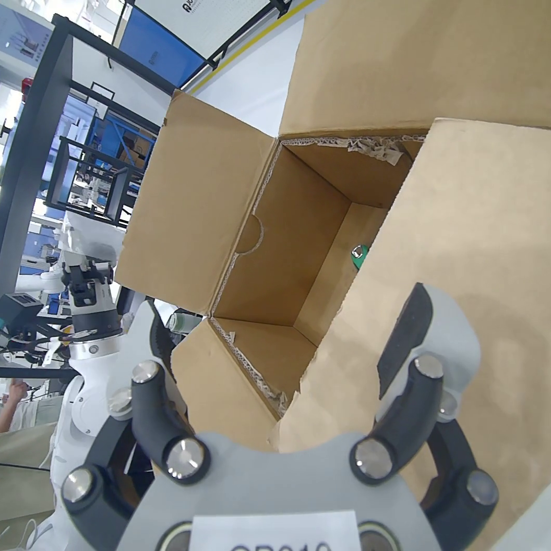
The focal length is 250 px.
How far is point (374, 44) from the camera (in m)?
0.174
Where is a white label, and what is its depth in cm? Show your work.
Position in the image: (312, 530)
Edge pixels: (192, 530), (357, 530)
Size in the image = 357 - 192 = 165 px
Real size ≈ 3.5 cm
Distance from the camera = focal length * real size / size in the image = 250 * 3.5 / 165 = 5.3 cm
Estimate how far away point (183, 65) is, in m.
3.052
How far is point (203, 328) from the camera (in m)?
0.306
